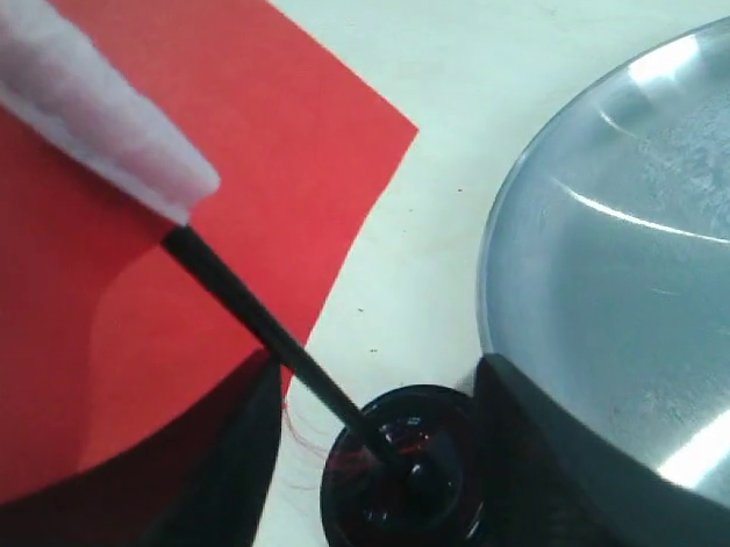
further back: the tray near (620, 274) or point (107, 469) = The tray near (620, 274).
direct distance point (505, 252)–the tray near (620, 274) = 4.1 centimeters.
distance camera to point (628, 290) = 20.7 centimeters.
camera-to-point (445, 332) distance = 22.7 centimeters.
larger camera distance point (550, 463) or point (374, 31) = Point (374, 31).
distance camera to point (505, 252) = 22.0 centimeters.
